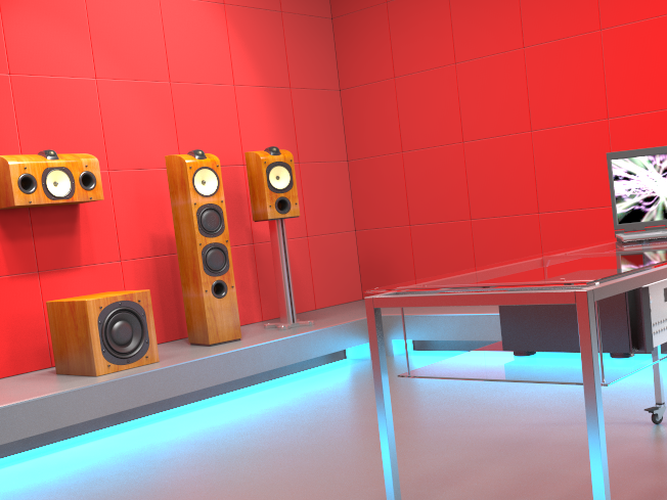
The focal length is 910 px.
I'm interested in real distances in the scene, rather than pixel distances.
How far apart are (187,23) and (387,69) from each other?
141 cm

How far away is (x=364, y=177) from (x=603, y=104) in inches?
72.7

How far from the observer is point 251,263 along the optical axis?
5.80m

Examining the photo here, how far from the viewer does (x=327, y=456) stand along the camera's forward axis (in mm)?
3277

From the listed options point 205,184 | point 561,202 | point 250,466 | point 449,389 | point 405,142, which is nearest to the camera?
point 250,466

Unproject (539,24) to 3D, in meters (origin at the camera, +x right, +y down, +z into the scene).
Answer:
(1.22, -1.34, 5.42)

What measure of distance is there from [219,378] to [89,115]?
163 centimetres

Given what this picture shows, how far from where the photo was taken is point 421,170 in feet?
20.0

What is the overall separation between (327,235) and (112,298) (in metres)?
2.29

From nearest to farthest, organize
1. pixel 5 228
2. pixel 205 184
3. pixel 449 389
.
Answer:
pixel 449 389 < pixel 5 228 < pixel 205 184

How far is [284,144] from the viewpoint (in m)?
6.09

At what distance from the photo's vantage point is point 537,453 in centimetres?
300

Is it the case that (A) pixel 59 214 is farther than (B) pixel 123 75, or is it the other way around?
(B) pixel 123 75

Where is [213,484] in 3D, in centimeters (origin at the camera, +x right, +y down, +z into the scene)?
(-41, 80, 309)

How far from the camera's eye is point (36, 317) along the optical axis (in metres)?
4.69

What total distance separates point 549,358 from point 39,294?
3.30m

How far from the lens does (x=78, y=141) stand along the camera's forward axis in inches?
194

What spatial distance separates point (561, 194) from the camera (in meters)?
5.43

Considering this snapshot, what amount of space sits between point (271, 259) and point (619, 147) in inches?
89.3

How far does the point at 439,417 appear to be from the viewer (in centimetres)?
368

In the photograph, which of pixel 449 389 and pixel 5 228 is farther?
pixel 5 228

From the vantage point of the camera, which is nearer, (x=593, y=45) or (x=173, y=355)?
(x=173, y=355)

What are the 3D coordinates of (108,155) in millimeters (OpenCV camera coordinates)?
(-1232, -514, 5077)
